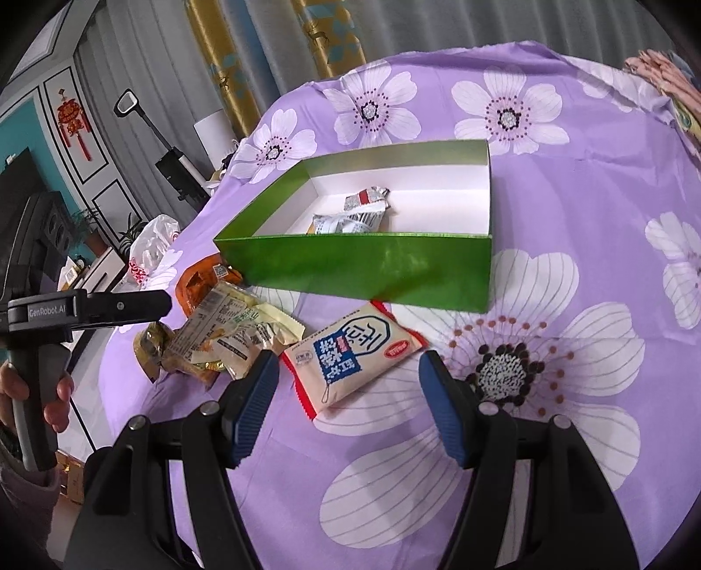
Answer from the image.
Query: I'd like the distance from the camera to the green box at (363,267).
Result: 20 cm
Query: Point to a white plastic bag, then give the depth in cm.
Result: (148,250), 69 cm
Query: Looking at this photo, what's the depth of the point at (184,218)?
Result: 173 cm
